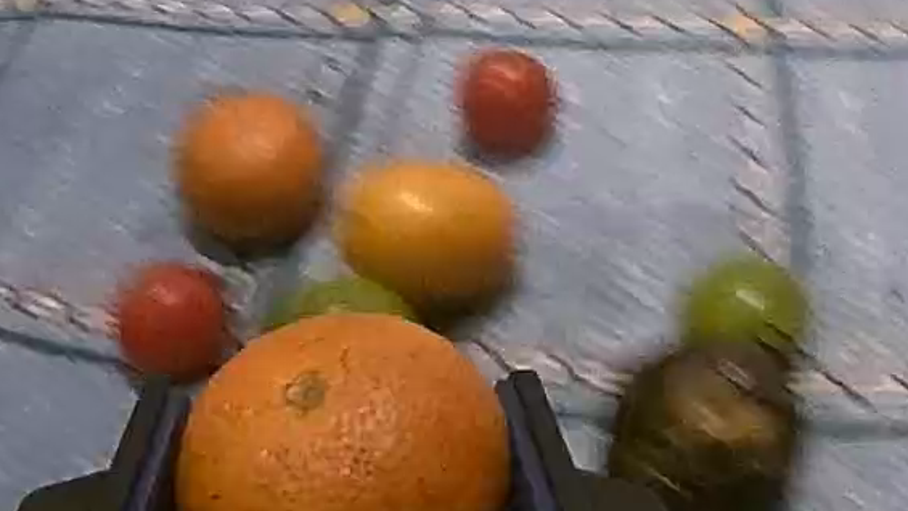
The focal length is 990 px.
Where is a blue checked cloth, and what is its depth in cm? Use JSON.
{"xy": [801, 57], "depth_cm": 27.5}
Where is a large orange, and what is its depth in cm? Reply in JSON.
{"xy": [346, 455], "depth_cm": 9.5}
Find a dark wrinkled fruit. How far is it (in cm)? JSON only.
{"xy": [703, 426], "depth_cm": 16.7}
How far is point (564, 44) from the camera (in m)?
0.298
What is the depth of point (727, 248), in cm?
23.1
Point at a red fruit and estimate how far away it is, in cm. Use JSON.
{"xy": [167, 318], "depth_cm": 21.9}
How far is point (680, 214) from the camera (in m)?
0.242
